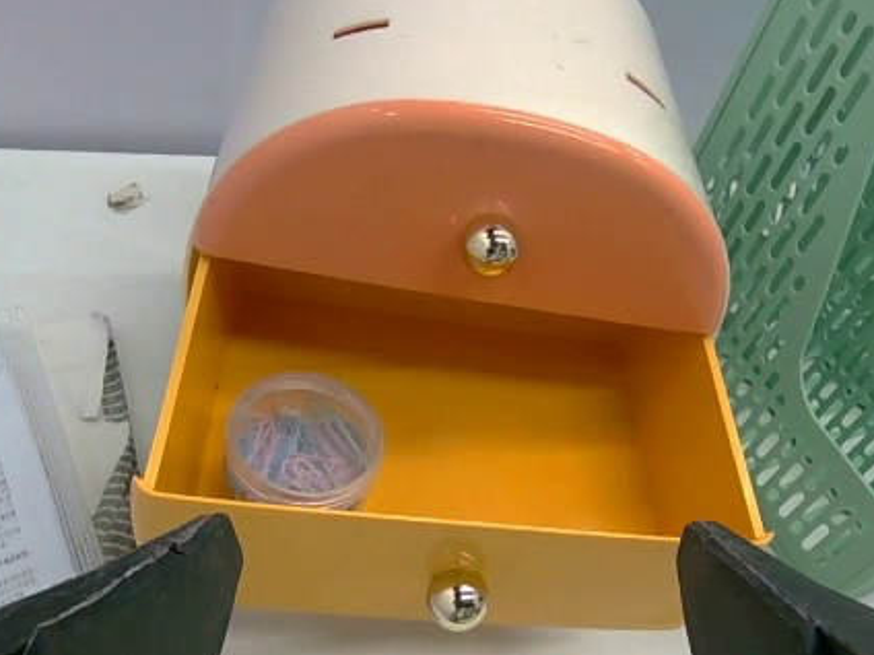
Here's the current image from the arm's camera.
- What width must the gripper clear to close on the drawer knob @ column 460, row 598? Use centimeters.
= 2.1
